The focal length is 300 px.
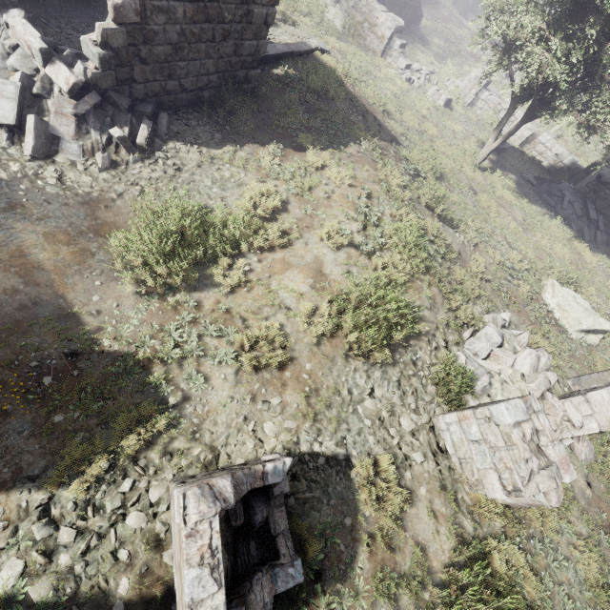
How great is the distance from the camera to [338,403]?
5359mm

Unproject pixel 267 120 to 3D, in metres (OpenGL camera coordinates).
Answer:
(-1.20, 5.87, -9.71)

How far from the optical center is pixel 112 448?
4004 millimetres

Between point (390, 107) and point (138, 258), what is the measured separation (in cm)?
1481

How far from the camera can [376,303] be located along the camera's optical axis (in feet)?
20.2

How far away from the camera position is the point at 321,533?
4.22 metres

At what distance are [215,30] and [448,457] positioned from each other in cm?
1127

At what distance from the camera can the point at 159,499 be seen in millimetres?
3885

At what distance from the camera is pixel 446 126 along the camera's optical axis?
17312mm

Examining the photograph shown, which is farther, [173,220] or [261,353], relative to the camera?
[173,220]

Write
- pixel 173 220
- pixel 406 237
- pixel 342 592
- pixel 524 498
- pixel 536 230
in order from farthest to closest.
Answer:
pixel 536 230 → pixel 406 237 → pixel 173 220 → pixel 524 498 → pixel 342 592

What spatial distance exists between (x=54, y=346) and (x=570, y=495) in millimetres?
9557

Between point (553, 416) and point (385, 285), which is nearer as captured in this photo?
point (385, 285)

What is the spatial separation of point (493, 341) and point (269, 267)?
5421 mm

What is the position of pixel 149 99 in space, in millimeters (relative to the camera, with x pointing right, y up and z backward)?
(-4084, 5382, -7992)

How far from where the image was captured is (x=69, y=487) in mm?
3588

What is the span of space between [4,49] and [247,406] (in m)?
9.10

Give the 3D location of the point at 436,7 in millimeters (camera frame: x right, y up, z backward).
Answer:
(15872, 36072, -36938)

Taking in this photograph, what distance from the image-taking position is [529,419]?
507 centimetres

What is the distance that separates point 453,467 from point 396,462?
1.20 meters

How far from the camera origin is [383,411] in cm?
552

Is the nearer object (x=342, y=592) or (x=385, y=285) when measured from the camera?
(x=342, y=592)

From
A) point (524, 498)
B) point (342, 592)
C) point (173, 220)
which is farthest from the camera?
point (173, 220)
